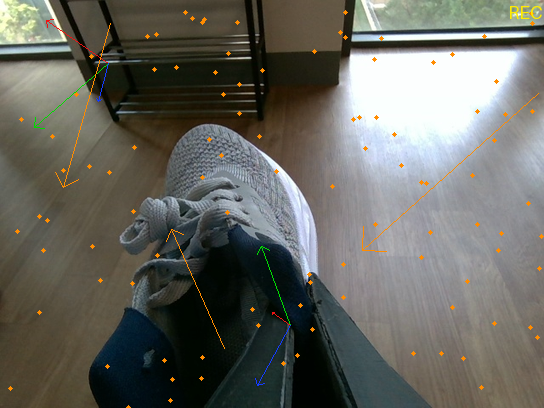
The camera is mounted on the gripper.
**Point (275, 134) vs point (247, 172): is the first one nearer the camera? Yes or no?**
No.

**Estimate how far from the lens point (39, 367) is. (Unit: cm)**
57.6 cm.

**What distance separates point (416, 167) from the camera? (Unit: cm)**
88.1 cm.

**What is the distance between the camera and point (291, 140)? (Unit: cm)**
100.0 cm.

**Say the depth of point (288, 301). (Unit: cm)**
8.0 cm.

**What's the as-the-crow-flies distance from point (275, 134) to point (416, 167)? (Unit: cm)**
41.0 cm.

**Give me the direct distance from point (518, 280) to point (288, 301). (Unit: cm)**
74.2 cm.

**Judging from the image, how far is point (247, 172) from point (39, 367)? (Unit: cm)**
63.4 cm.

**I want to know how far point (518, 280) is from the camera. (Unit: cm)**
64.4 cm.

